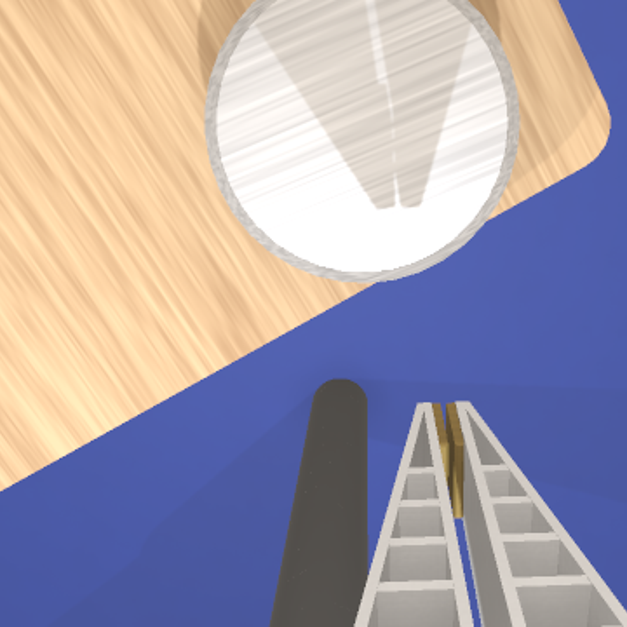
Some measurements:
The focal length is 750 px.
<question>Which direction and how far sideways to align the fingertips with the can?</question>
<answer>1.5 cm to the left</answer>
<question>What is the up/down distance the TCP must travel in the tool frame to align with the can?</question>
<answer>4.7 cm up</answer>
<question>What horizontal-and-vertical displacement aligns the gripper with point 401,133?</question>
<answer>0.5 cm to the left, 4.6 cm up</answer>
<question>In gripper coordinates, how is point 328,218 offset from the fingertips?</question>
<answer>2.5 cm to the left, 2.4 cm up, 7.1 cm forward</answer>
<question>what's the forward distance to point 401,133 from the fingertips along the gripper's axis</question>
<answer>7.4 cm</answer>
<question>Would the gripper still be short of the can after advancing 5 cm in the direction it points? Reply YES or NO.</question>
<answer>YES</answer>
